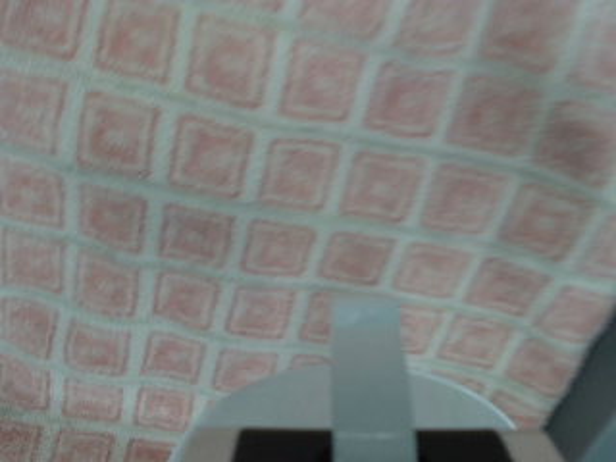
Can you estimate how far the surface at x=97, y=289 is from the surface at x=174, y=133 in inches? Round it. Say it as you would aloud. Two inches.
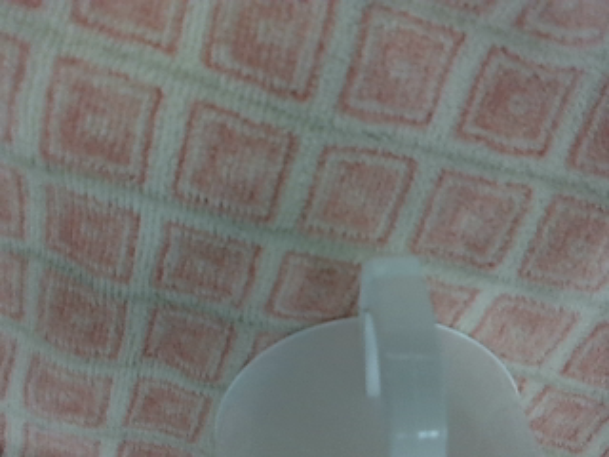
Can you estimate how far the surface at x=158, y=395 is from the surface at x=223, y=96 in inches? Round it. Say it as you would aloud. Three inches.
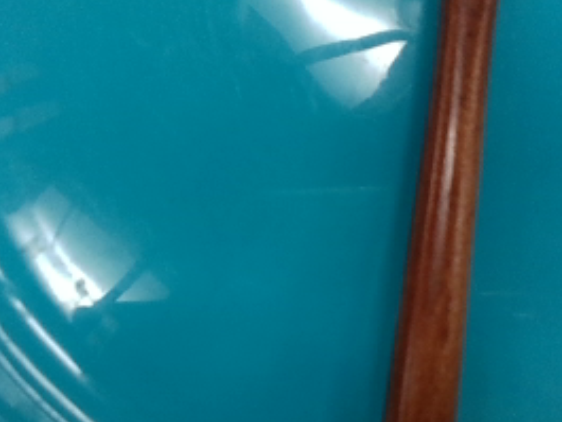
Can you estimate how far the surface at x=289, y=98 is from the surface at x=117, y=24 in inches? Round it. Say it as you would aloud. One inch.
